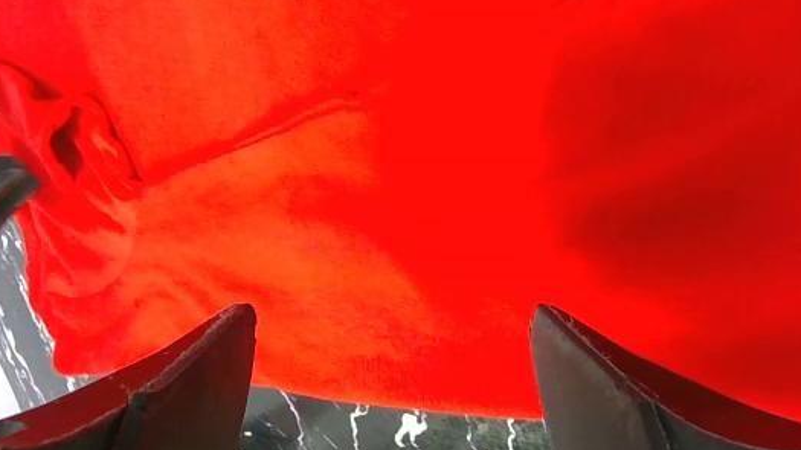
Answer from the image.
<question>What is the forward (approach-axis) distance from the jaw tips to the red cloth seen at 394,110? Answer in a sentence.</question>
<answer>Depth-wise, along the approach, the red cloth seen at 394,110 lies in front of the fingers by 2.7 inches.</answer>
